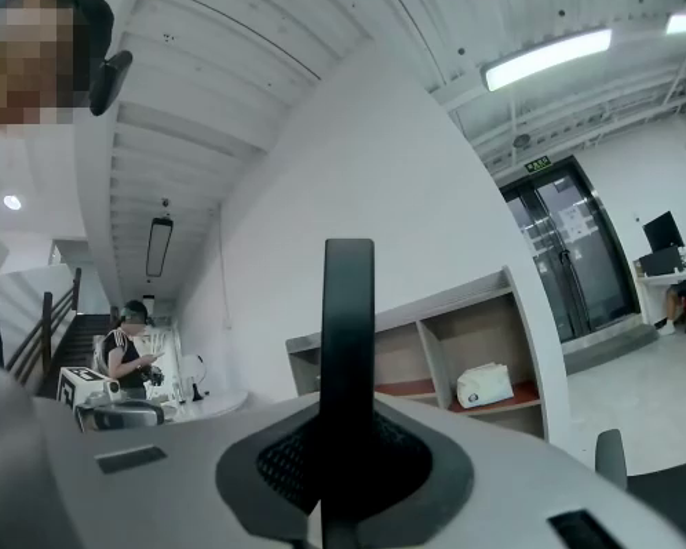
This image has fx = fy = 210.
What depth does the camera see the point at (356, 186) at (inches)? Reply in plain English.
The point at (356, 186) is at a depth of 35.0 inches.
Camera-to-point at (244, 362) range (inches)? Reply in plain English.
The camera sees the point at (244, 362) at a depth of 59.2 inches.
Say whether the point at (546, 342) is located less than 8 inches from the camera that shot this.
no
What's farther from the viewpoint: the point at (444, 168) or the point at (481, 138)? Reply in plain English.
Of the pair the point at (444, 168) and the point at (481, 138), the one farther out is the point at (481, 138).
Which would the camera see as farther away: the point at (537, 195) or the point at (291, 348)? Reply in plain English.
Measured from the camera, the farther of the point at (537, 195) and the point at (291, 348) is the point at (537, 195).
